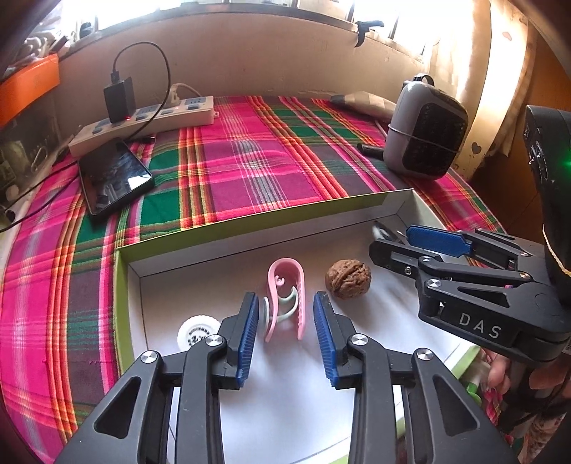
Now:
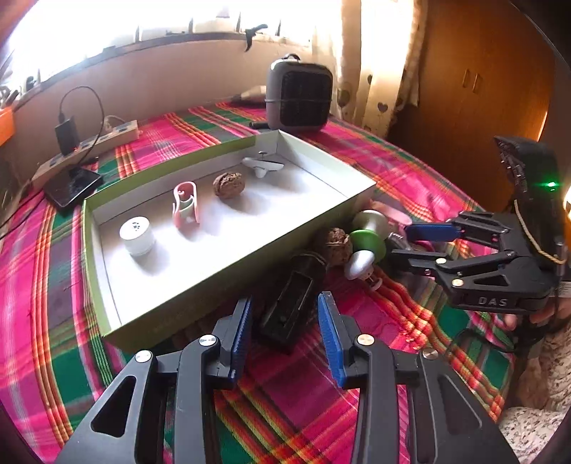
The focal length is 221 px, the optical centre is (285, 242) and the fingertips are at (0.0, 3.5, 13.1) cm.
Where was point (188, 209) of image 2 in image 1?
[289, 315]
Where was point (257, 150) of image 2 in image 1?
[381, 211]
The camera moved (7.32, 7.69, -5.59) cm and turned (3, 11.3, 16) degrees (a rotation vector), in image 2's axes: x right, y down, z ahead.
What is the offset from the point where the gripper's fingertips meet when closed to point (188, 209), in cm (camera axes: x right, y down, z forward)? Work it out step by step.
In image 1: (289, 315)
Lens distortion: small
With the camera's turn undone = (289, 315) rotated by (-3, -11.3, -16) degrees = (268, 331)
Parallax in y = 331 - 209 = 122 px
Pixels from centre = 331 - 242 = 89 px
Depth = (focal length × move down - pixels from centre × move ahead) / parallax = (221 × 7.69 - 89 × (-5.59)) / 122 = (1699.49 - (-497.51)) / 122 = 2197 / 122 = 18.0 cm
Right of the camera ≈ -8.6 cm
Down from the camera ≈ -2.9 cm
Offset = (right, down, depth) - fingertips = (-8.6, -2.9, 18.0) - (0.0, 3.5, 13.1) = (-8.6, -6.4, 4.9) cm
If I closed now, would that point be between the fingertips? no
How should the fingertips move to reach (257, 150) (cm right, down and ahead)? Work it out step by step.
In image 1: (381, 211)
Lens distortion: too large to triangulate
Depth by eye ≈ 25.5 cm
Right of the camera ≈ -3.6 cm
Down from the camera ≈ -11.4 cm
Offset = (right, down, depth) - fingertips = (-3.6, -11.4, 25.5) - (0.0, 3.5, 13.1) = (-3.6, -14.9, 12.4) cm
If I closed now, would that point be between the fingertips? no
